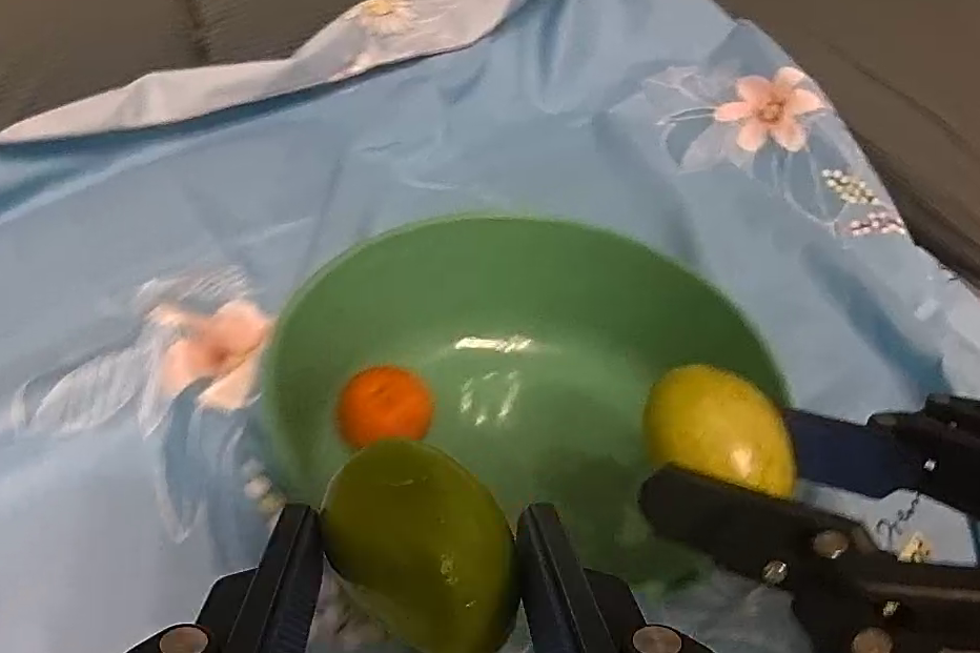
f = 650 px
what depth is the yellow-green fruit at (711, 423) at
Report lengths in mm. No need to be exact. Format: JSON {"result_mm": 135}
Edge to edge, how wide is the green fruit at (419, 542) (mm)? No need to be exact. Format: JSON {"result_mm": 41}
Which of the two, the green fruit at (419, 542) or the green bowl, is further from the camera? Format: JSON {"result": "green bowl"}
What's the 3D distance the green fruit at (419, 542) to the yellow-green fruit at (711, 423) (mm)? No need to be exact. Format: JSON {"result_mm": 74}
